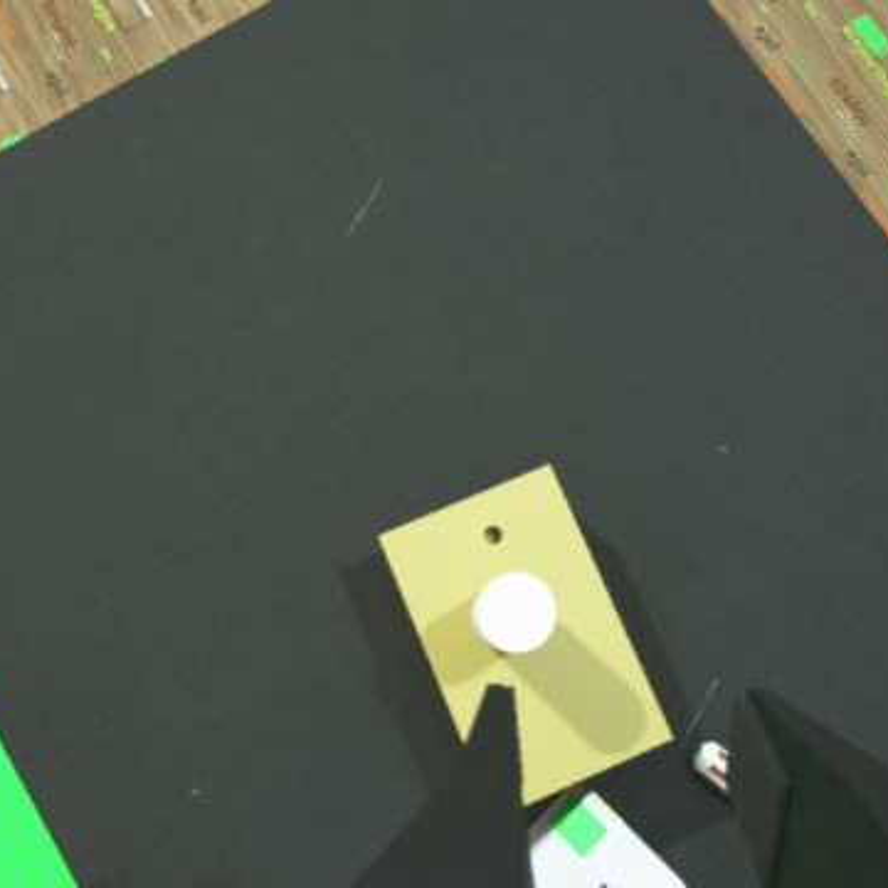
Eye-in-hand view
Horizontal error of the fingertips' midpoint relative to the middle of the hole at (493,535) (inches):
2
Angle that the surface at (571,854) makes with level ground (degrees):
0
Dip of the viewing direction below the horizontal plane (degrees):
79
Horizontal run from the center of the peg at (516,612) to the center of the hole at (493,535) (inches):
1
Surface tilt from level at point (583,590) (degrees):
0
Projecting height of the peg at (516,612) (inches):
2
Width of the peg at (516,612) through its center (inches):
1
